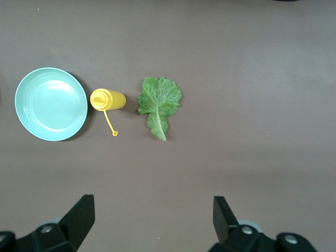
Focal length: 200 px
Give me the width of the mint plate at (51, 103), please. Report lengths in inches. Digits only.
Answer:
7.7
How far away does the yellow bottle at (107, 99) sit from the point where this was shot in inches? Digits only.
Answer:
16.6
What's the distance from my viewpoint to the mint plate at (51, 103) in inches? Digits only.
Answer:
22.3
